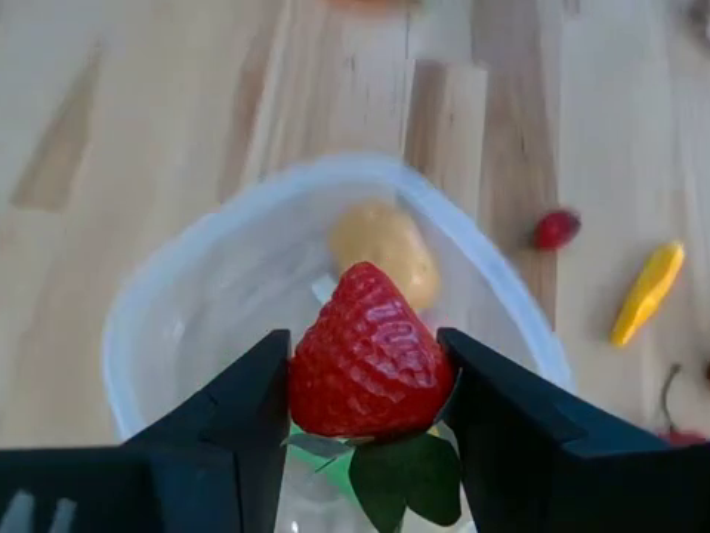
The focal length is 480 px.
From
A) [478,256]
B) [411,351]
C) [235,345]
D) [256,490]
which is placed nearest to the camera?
[256,490]

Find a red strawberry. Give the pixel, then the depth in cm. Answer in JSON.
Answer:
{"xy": [367, 364], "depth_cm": 8.8}

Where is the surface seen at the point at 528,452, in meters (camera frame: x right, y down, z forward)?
(0.024, 0.026, 0.068)

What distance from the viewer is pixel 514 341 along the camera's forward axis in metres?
0.24

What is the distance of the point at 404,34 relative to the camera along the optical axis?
0.29 metres

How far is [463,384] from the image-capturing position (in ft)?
0.29

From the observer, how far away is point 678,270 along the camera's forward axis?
0.842 ft

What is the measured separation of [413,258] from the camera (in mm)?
218

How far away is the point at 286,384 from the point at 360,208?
141 mm

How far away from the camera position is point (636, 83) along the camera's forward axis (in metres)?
0.29

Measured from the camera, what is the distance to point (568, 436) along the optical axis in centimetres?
6.3

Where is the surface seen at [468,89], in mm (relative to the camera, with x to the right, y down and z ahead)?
(65, -103, 285)

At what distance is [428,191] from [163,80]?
0.17 m

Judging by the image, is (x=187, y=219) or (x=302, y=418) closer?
(x=302, y=418)

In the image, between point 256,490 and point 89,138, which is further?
point 89,138

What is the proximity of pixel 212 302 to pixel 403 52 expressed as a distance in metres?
0.18

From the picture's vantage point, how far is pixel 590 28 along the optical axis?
0.996 ft

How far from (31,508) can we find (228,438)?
0.088 ft
